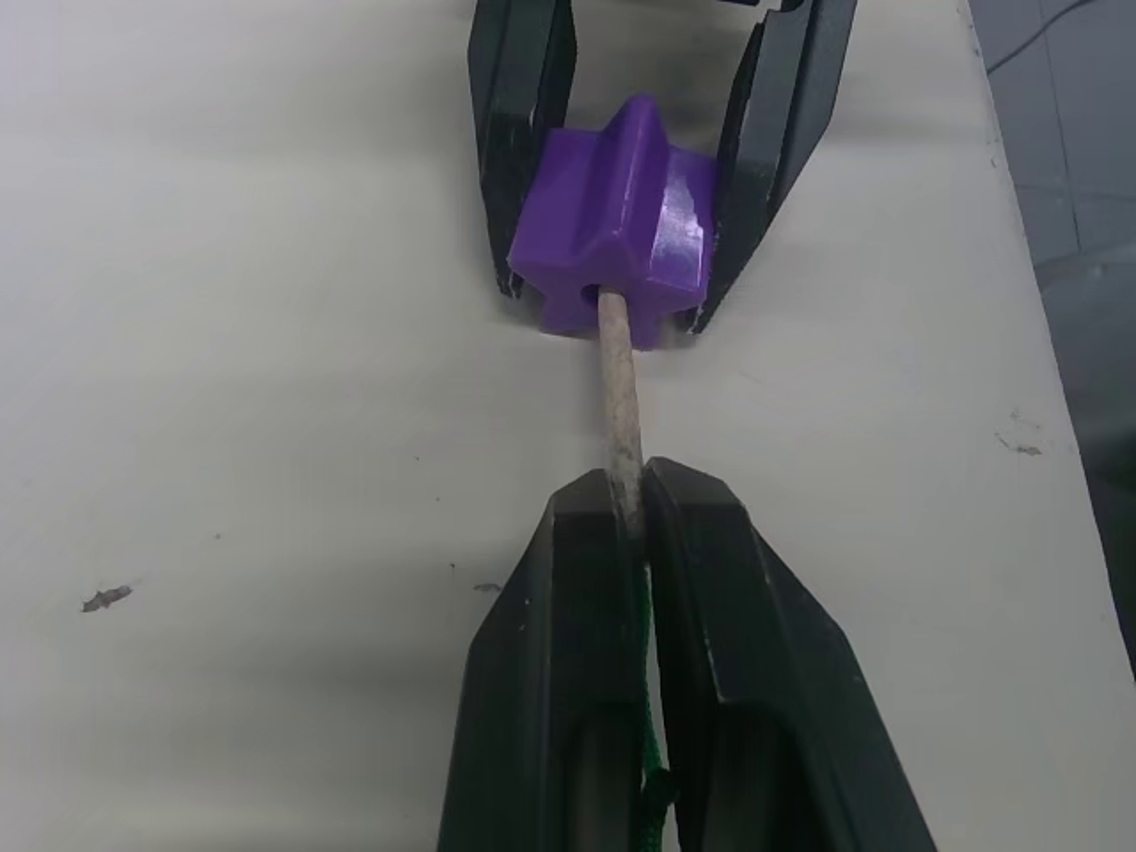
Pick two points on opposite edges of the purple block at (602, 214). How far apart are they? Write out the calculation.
True span ≈ 3.2 cm
Opposite edges: (526, 200), (714, 236)
Span in the image = √((714 - 526)² + (236 - 200)²) = 191 px
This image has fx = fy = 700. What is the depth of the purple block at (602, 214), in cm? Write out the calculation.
Depth = focal length · true span / span in the image = 700 · 3.2 / 191 = 11.7 cm
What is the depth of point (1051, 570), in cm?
11.8
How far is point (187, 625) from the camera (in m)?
0.112
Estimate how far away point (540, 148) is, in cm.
11.9
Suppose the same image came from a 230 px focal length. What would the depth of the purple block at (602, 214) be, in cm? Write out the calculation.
Depth = focal length · true span / span in the image = 230 · 3.2 / 191 = 3.9 cm
